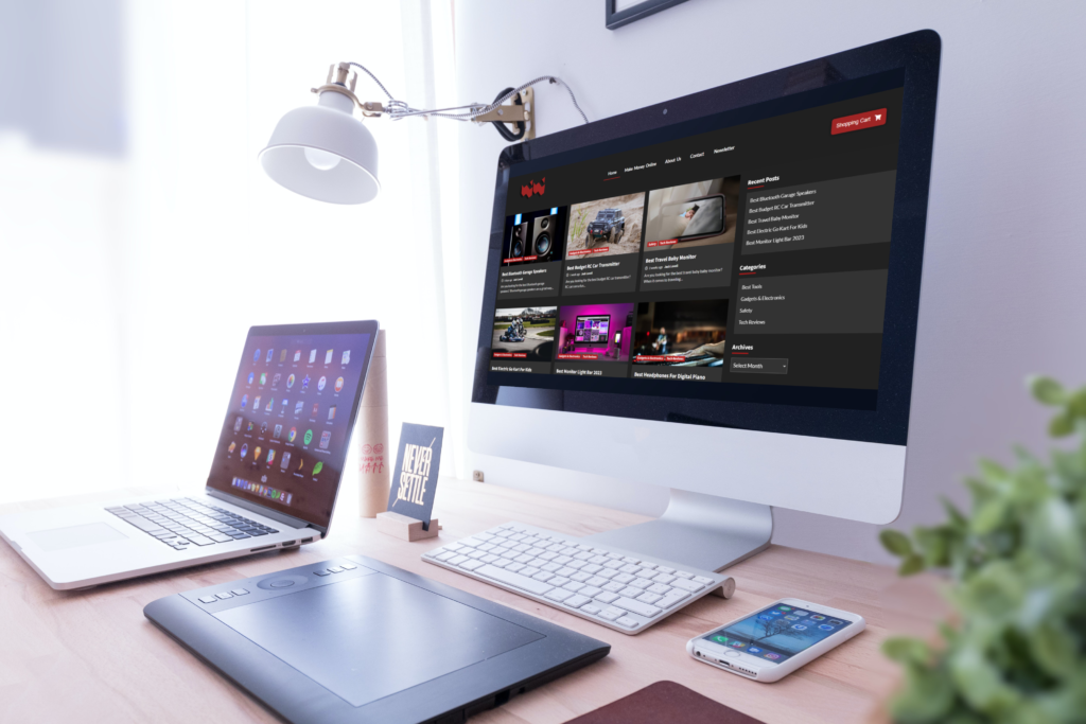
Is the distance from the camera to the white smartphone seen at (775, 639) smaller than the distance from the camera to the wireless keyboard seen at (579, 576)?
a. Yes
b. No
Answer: a.
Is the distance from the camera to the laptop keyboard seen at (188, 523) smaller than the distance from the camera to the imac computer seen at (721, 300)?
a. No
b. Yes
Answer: a.
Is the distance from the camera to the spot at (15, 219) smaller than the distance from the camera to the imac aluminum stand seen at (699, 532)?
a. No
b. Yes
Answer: a.
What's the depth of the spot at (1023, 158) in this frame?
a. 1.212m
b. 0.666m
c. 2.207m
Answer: b.
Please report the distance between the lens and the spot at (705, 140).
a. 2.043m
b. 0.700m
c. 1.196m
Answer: b.
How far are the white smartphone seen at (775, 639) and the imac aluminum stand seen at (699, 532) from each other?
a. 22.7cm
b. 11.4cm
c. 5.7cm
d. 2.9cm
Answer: a.
